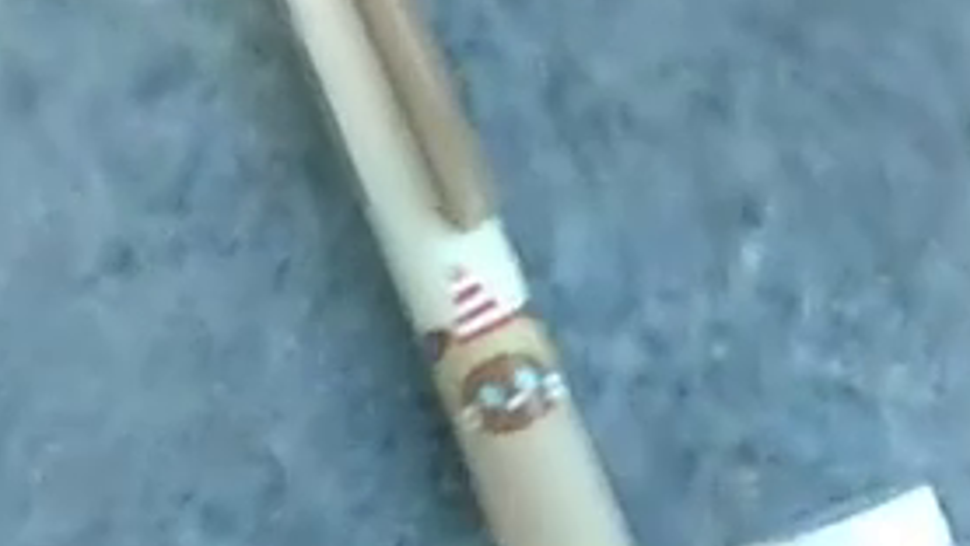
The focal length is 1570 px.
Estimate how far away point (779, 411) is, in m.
0.15
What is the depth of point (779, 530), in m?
0.15
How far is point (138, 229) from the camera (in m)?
0.15
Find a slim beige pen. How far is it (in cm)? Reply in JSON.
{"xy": [544, 498], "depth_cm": 14.2}
